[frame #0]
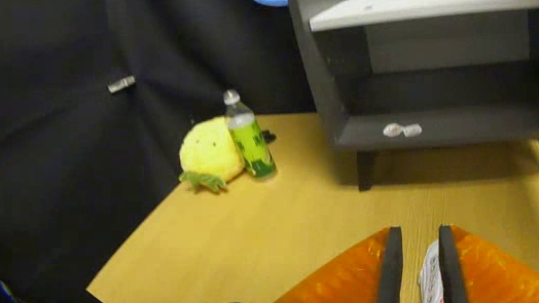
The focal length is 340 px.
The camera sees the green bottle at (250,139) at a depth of 62.2 centimetres.
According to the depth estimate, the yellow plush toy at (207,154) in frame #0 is 66.3 centimetres from the camera.
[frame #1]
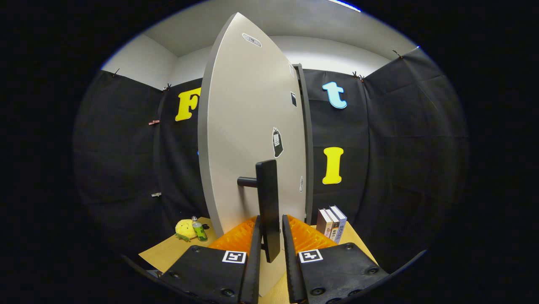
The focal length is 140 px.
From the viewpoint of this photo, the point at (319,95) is 89.8 centimetres away.
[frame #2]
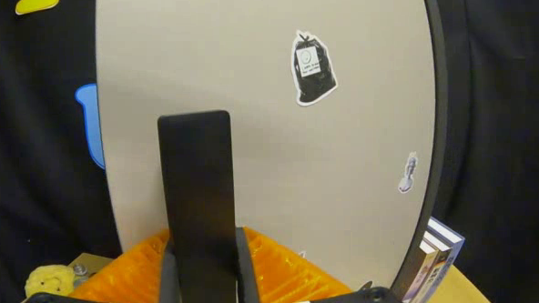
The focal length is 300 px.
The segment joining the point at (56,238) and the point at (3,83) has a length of 57.4 centimetres.
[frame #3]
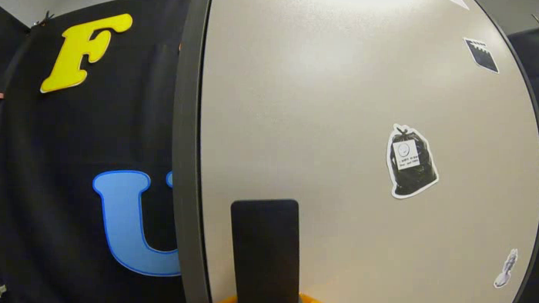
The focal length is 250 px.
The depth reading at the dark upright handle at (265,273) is 10.0 centimetres.
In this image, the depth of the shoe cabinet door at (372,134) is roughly 14.7 centimetres.
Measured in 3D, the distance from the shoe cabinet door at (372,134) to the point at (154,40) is 70.8 centimetres.
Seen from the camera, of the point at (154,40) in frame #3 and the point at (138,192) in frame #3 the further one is the point at (154,40) in frame #3.
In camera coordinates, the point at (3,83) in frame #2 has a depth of 58.5 centimetres.
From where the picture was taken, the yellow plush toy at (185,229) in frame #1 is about 56.5 centimetres away.
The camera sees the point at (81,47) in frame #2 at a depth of 62.8 centimetres.
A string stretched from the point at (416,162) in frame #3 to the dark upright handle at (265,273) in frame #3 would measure 12.2 centimetres.
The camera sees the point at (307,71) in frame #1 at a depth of 89.3 centimetres.
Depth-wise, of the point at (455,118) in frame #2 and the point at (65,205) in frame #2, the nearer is the point at (65,205) in frame #2.
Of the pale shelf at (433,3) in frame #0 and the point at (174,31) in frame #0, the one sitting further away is the point at (174,31) in frame #0.
